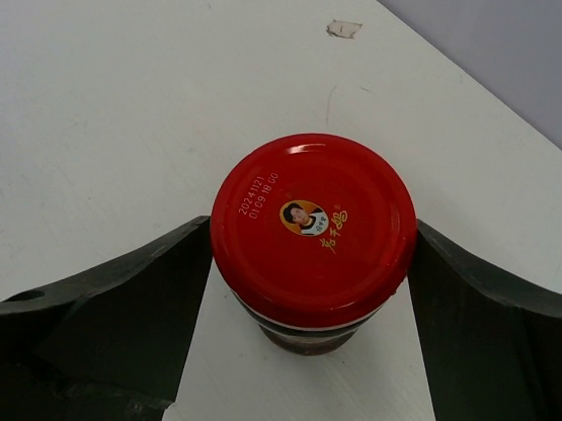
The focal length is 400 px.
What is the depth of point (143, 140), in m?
0.289
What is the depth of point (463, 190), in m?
0.283
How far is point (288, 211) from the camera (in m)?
0.122
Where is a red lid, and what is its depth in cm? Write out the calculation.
Pixel: (314, 219)
Opposite edges: (211, 230), (415, 230)
Size in the image = 415 - 211 = 204 px
Physical size ~ 6.2 cm
Depth = focal length * physical size / size in the image = 400 * 6.2 / 204 = 12.2 cm
